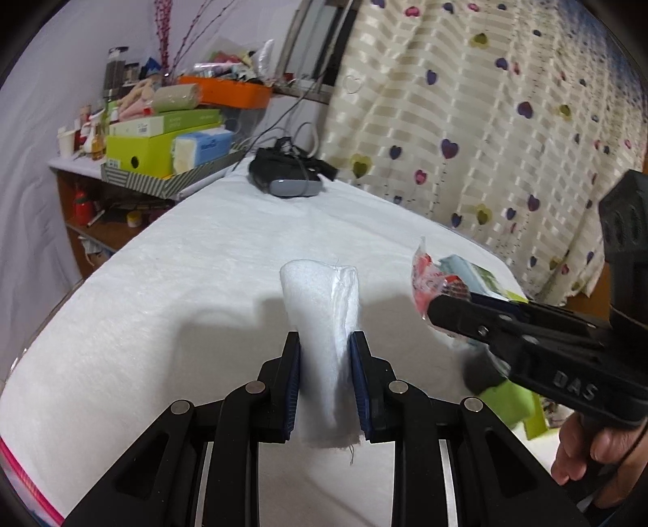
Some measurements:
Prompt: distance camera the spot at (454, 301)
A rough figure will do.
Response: From the lens, the spot at (454, 301) is about 13 cm away.

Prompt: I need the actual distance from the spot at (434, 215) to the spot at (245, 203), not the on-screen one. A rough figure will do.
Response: The segment joining the spot at (434, 215) and the spot at (245, 203) has a length of 65 cm.

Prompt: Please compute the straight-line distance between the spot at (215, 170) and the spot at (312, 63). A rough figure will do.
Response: A straight line from the spot at (215, 170) to the spot at (312, 63) would be 56 cm long.

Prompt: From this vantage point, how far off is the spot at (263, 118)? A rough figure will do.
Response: Looking through the camera, the spot at (263, 118) is about 71 cm away.

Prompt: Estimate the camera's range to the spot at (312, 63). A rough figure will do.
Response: The depth of the spot at (312, 63) is 63 cm.

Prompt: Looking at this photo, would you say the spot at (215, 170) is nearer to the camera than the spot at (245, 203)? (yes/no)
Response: No.

